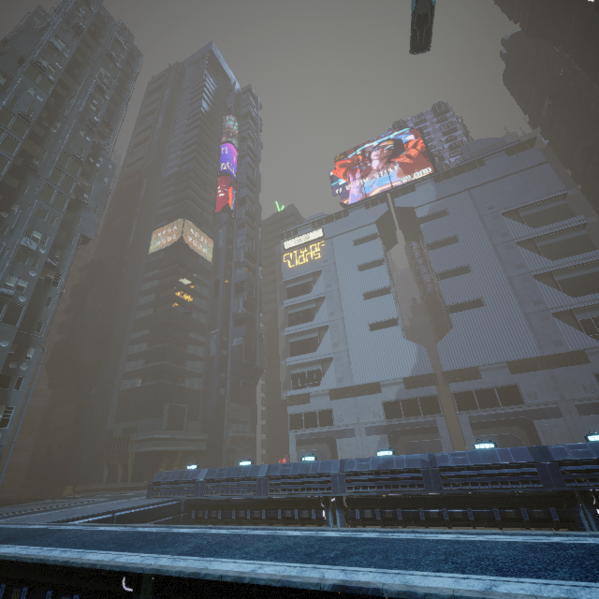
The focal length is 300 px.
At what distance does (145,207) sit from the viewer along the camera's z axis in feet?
204

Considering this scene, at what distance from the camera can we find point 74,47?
4372cm

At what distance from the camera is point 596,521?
49.5ft

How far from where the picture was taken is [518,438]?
36906 millimetres

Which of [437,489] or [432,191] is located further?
[432,191]

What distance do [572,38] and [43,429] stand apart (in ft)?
334

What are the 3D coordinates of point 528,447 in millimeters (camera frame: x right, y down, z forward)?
(13240, 8583, 17328)

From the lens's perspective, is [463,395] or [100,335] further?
[100,335]

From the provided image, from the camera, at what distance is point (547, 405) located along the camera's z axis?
3694 cm

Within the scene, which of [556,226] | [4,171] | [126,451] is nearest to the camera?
[4,171]

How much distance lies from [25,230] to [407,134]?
67.7 metres

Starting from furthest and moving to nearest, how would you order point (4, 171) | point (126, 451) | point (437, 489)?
1. point (126, 451)
2. point (4, 171)
3. point (437, 489)

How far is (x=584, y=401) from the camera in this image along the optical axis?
117 ft

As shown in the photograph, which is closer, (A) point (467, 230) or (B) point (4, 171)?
(B) point (4, 171)

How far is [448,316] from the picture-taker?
1897 inches

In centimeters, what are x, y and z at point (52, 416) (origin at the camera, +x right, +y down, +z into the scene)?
(-3757, 1775, 4562)

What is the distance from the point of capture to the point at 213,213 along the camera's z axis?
66.6 metres

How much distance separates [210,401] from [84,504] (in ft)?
78.2

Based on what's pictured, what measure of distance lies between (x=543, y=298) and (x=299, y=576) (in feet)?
161

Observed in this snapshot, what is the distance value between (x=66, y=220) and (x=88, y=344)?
1980 cm

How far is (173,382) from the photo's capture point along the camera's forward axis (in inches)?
1831

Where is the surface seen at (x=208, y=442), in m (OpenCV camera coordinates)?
(-14.20, 22.20, 46.59)

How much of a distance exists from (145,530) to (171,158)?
76.2 m
